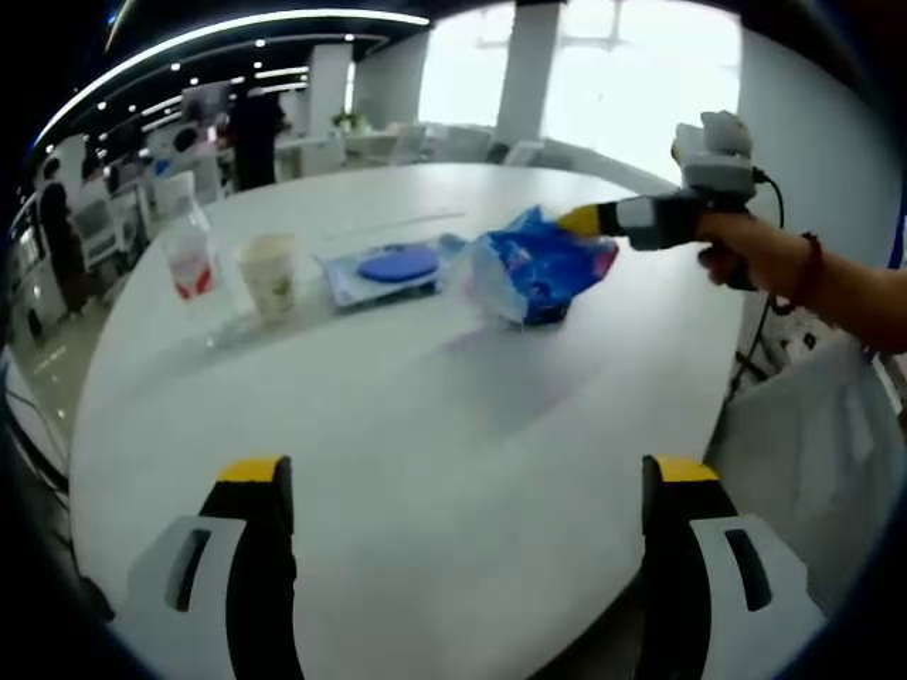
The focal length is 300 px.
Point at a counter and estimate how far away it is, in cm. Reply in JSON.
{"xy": [424, 411], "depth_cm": 22.3}
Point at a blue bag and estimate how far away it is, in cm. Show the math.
Location: (539, 268)
Edges: (473, 243), (582, 292)
Apparent size = √((582 − 473)² + (292 − 243)²) = 120 px
Actual size ≈ 10.3 cm
Distance = focal length × actual size / apparent size = 300 × 10.3 / 120 = 25.8 cm
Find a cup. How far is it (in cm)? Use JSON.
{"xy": [268, 274], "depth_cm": 23.4}
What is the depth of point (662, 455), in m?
0.204
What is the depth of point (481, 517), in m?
0.163
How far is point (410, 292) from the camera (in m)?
0.345
